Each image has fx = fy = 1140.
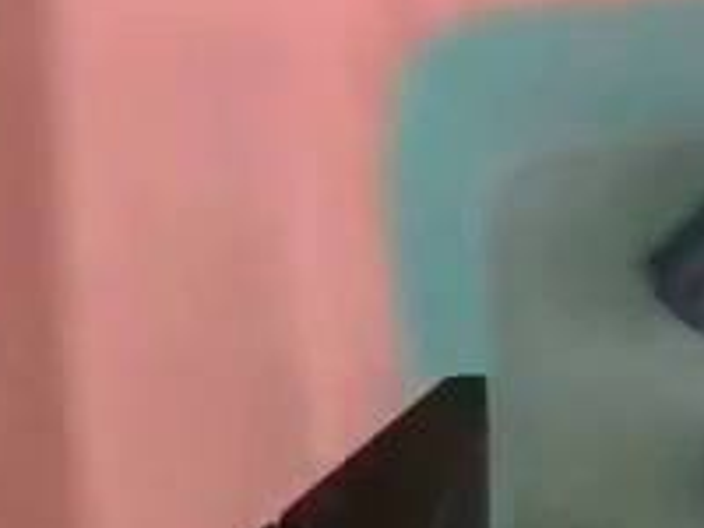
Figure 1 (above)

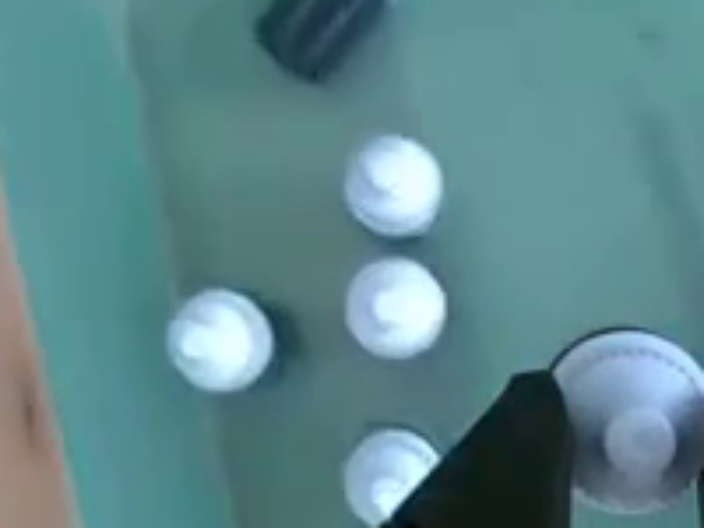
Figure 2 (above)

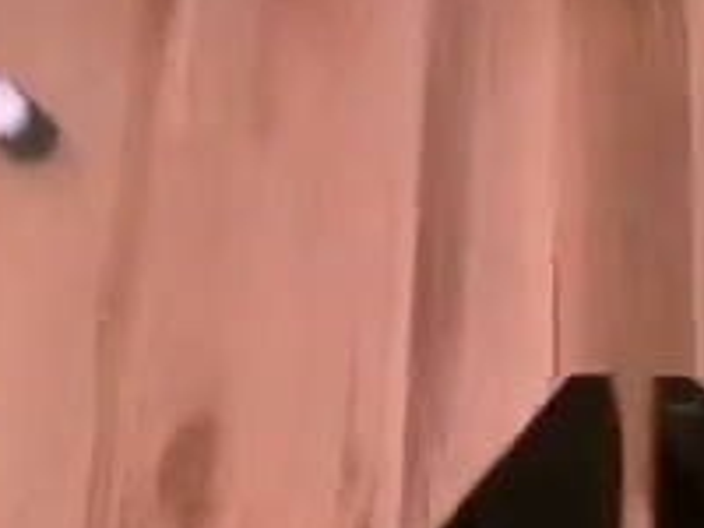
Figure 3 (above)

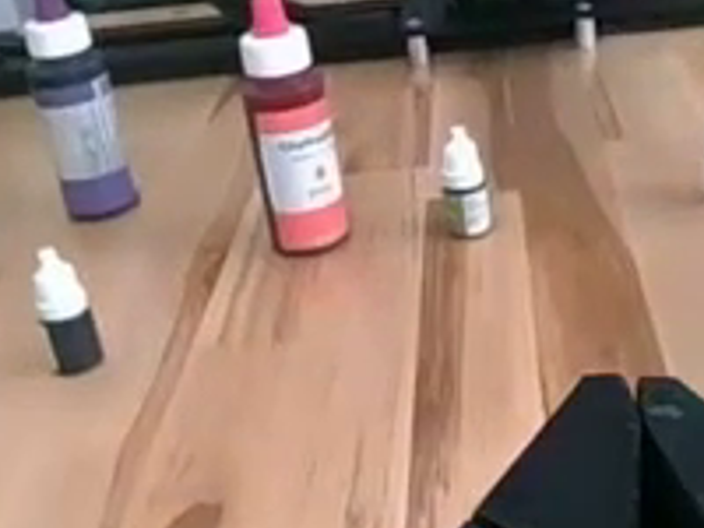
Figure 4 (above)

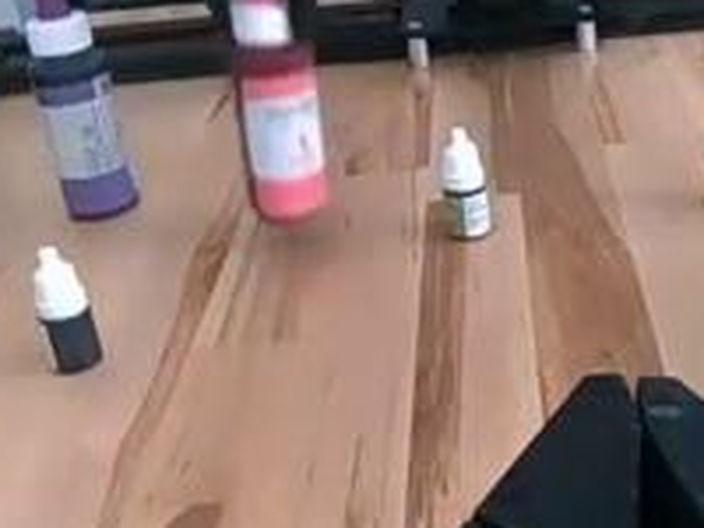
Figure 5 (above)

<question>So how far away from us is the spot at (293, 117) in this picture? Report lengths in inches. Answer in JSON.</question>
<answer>{"value_in": 19.2}</answer>
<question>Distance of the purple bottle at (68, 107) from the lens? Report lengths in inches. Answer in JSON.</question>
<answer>{"value_in": 22.0}</answer>
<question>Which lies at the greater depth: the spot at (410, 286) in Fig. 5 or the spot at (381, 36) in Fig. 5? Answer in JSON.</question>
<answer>{"value": "spot at (381, 36) in Fig. 5"}</answer>
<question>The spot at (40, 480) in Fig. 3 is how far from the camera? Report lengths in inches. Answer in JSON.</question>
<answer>{"value_in": 14.6}</answer>
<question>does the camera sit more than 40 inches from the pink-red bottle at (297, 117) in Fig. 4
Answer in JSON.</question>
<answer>{"value": false}</answer>
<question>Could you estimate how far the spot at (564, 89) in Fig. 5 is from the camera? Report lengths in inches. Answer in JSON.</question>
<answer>{"value_in": 25.8}</answer>
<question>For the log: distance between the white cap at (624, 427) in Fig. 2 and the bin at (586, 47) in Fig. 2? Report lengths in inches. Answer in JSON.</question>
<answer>{"value_in": 6.3}</answer>
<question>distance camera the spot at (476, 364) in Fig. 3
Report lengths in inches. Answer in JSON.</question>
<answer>{"value_in": 13.9}</answer>
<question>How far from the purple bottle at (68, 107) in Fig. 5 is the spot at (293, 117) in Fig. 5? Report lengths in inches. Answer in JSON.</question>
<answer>{"value_in": 5.1}</answer>
